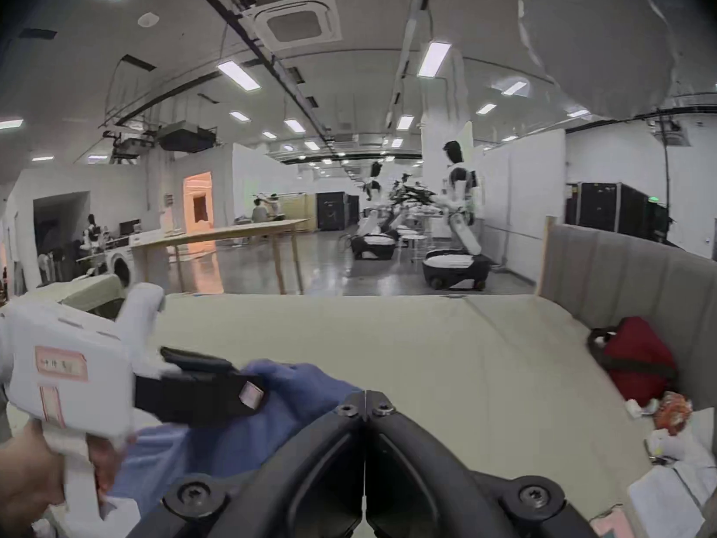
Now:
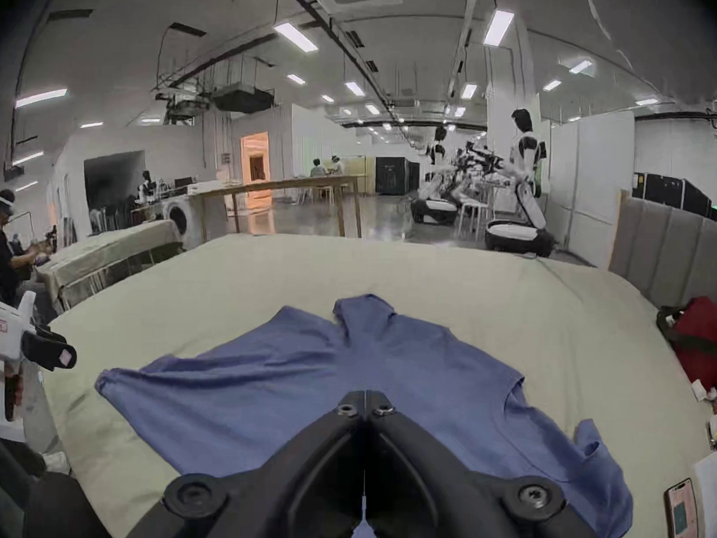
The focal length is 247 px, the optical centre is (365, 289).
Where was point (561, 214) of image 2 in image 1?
[497, 235]
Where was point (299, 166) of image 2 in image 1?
[241, 205]
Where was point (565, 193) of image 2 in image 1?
[499, 215]
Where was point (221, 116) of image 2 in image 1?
[165, 156]
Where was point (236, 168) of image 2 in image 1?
[178, 210]
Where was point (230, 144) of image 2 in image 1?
[173, 185]
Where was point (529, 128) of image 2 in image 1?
[460, 159]
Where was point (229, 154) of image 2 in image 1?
[172, 195]
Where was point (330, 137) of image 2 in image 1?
[271, 174]
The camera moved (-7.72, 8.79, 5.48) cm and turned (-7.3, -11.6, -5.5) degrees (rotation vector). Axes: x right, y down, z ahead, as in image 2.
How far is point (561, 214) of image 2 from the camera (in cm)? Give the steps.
In image 1: (497, 235)
Lens distortion: too large to triangulate
Estimated depth ~ 257.5 cm
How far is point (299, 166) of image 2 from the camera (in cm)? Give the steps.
In image 1: (241, 205)
Lens distortion: too large to triangulate
Estimated depth ~ 649.9 cm
